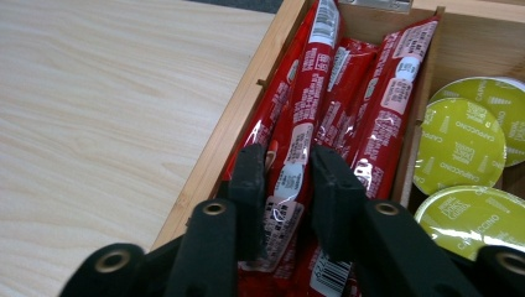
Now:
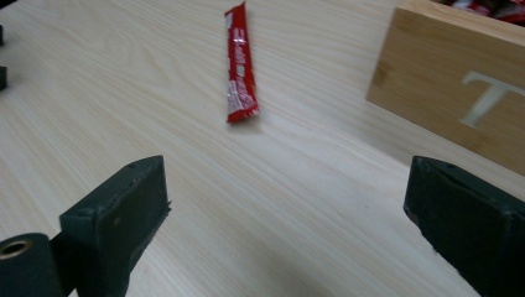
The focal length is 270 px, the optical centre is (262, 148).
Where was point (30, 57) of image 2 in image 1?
out of view
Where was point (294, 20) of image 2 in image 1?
[71, 219]
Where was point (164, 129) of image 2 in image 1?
out of view
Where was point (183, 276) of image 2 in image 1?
out of view
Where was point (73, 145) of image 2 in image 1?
out of view
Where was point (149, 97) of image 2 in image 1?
out of view
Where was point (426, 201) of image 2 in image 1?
on the gripper
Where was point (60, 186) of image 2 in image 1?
out of view
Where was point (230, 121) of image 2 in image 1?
out of view
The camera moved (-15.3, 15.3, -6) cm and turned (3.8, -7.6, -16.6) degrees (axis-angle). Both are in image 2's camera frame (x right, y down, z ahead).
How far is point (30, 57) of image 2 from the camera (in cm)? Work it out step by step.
Same point in image 1: out of view, so can't triangulate
Estimated depth ≈ 28.5 cm
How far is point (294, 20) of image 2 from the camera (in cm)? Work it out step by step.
Same point in image 1: (71, 219)
Lens distortion: small
Without the rotation = (71, 219) rotated by (-3.8, 7.6, 16.6) degrees = (105, 182)
Parallax in x = 105 − 294 = -189 px
Pixels from centre = 105 − 262 = -157 px
Depth = (focal length × move right − pixels from centre × move ahead) / parallax = (270 × (-15.3) − (-157) × (-6)) / (-189) = (-4131 − 942) / (-189) = -5073 / (-189) = 26.8 cm
